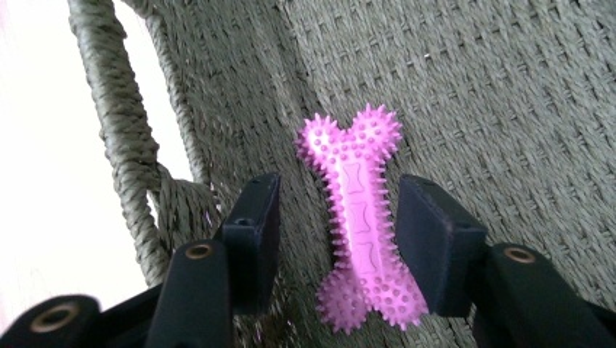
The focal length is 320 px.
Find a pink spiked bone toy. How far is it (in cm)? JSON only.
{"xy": [368, 284], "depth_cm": 16.0}
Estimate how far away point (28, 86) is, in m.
0.241
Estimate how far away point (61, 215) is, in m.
0.229
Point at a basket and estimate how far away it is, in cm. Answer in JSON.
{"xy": [490, 71], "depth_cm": 18.4}
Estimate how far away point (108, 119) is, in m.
0.089
